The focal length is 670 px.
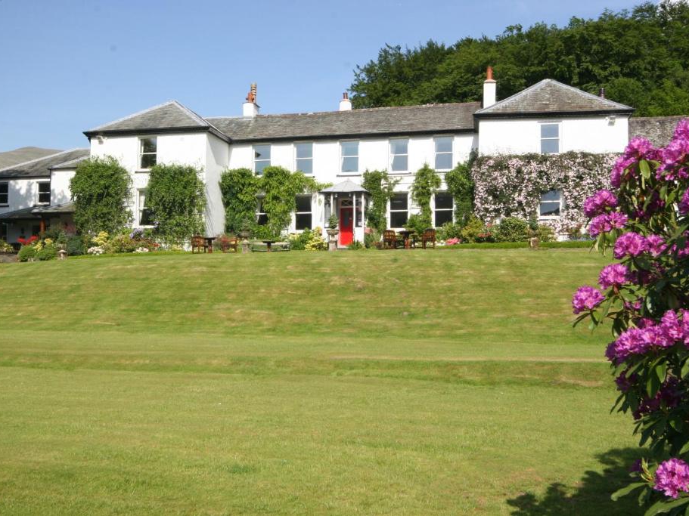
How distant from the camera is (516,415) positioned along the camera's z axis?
9.11 m

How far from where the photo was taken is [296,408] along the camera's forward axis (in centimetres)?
928

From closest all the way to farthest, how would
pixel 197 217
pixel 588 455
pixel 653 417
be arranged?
1. pixel 653 417
2. pixel 588 455
3. pixel 197 217

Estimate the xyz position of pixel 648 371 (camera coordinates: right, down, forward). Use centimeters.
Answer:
(160, 60, 356)

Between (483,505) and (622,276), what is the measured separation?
2.79 m

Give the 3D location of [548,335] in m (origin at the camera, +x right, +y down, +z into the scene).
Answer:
(5.56, 2.10, 18.35)

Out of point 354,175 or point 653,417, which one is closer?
point 653,417

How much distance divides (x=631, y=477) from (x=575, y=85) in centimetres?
5339

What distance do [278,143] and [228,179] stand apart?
12.0 feet

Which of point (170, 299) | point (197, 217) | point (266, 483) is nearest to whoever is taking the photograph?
point (266, 483)

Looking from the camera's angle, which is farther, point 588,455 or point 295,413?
point 295,413

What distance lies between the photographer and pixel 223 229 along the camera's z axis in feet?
131

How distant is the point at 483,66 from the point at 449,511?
56.1m

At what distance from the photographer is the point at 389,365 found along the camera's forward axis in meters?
12.6

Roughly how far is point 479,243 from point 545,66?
2951cm

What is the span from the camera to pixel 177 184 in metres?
37.0

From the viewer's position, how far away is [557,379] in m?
11.5

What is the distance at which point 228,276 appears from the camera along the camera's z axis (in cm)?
2589

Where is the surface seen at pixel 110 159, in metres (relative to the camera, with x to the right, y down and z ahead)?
(-13.45, -5.70, 38.15)

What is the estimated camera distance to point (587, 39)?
177ft

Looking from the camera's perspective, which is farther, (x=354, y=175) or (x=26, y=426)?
(x=354, y=175)

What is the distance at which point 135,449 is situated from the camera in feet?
23.0

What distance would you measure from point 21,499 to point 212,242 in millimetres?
31657
